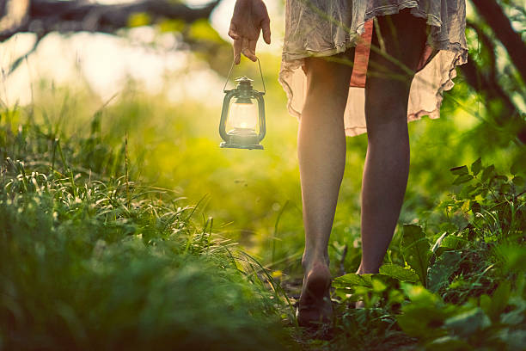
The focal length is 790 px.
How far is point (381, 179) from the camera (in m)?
1.475
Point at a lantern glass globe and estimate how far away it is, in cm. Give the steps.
Position in the image: (243, 116)
Edges: (241, 101), (246, 132)
Apparent span = sqrt((246 - 241)^2 + (132 - 101)^2) = 31 px
True span ≈ 6.7 cm
Depth = focal length * true span / apparent span = 790 * 6.7 / 31 = 170.7 cm
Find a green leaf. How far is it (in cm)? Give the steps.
Position in the image: (416, 249)
Edges: (410, 224), (424, 284)
Apparent span = sqrt((424 - 410)^2 + (284 - 224)^2) = 62 px
True span ≈ 11.0 cm
Depth = focal length * true span / apparent span = 790 * 11.0 / 62 = 140.2 cm
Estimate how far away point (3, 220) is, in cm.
123.5
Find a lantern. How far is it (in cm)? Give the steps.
Position in the image: (242, 115)
Edges: (241, 148), (258, 59)
Apparent span = sqrt((258 - 241)^2 + (148 - 59)^2) = 91 px
True span ≈ 19.7 cm
Depth = focal length * true span / apparent span = 790 * 19.7 / 91 = 171.0 cm
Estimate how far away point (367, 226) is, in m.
1.483
